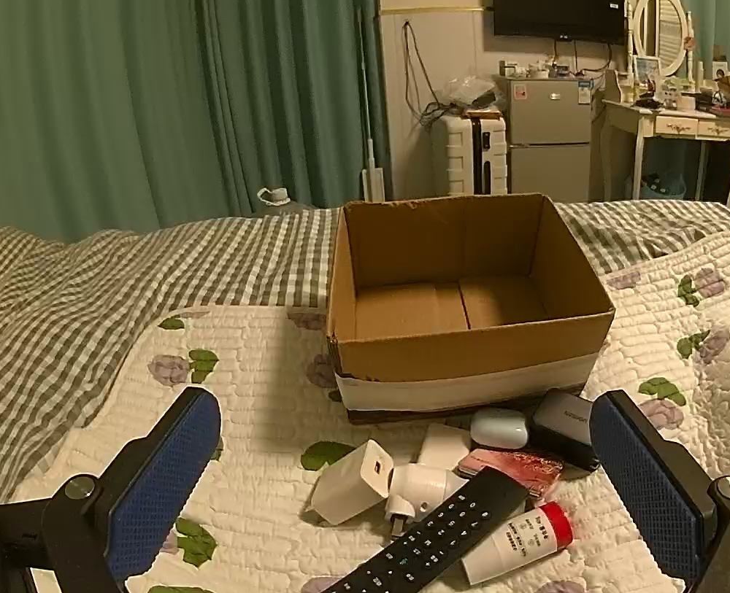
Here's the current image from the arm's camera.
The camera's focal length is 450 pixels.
Q: How far away from the viewer does the point at (576, 454) sit in m?
A: 0.31 m.
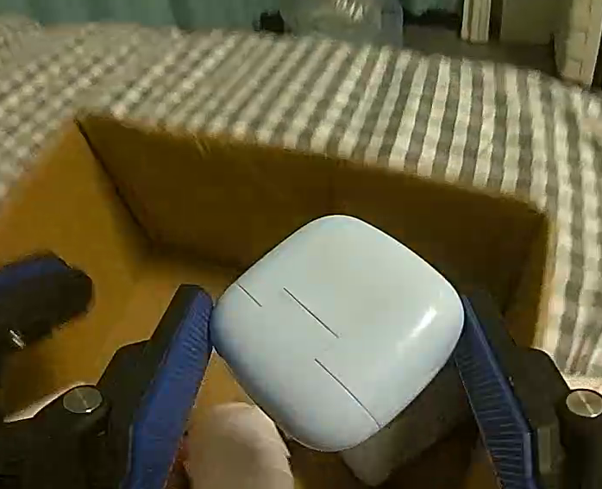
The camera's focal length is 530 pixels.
Q: How far away from the viewer does the point at (268, 454) sit in m?
A: 0.21 m.
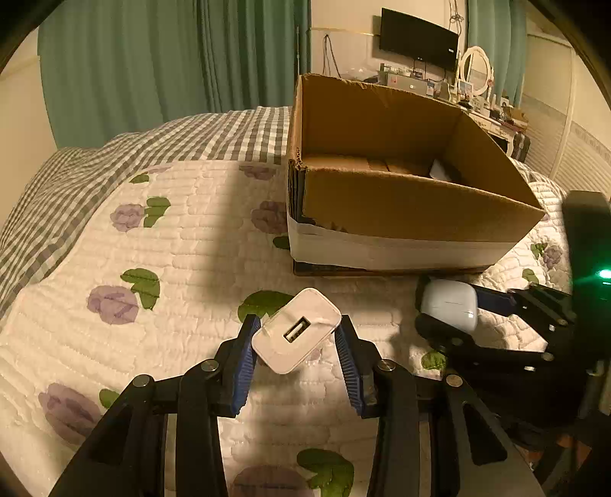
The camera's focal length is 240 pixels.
Q: How far away from the viewer does the point at (140, 351) sit in m?
A: 0.13 m.
